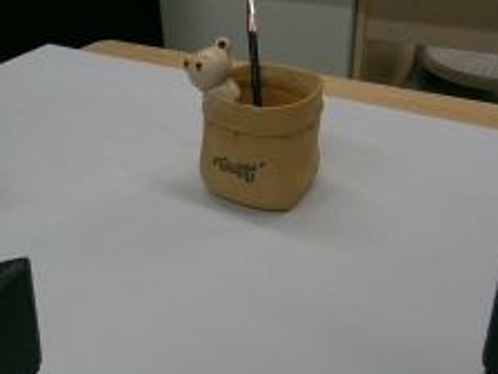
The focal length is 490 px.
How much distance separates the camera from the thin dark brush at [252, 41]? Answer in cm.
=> 33.1 cm
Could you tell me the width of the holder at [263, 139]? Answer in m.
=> 0.074 m
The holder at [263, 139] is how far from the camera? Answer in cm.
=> 29.5 cm
